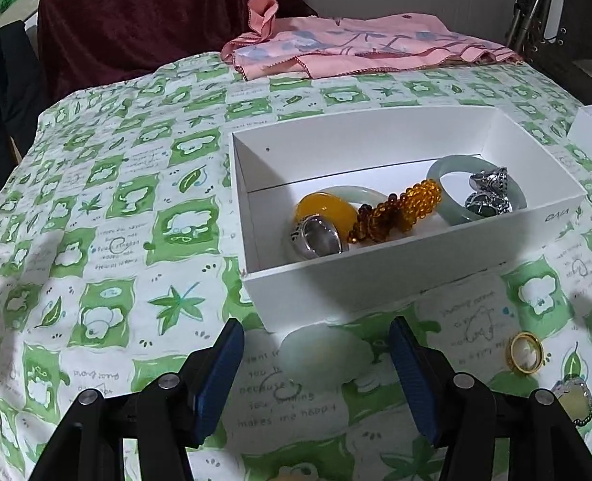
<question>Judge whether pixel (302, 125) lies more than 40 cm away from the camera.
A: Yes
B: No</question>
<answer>B</answer>
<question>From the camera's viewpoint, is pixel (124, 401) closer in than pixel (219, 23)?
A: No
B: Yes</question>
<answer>B</answer>
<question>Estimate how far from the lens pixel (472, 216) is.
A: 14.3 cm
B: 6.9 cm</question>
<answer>A</answer>
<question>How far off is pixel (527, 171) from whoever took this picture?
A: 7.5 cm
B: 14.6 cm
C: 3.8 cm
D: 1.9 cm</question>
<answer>B</answer>
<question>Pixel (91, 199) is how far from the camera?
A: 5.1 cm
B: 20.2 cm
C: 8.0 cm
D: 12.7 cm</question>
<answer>B</answer>
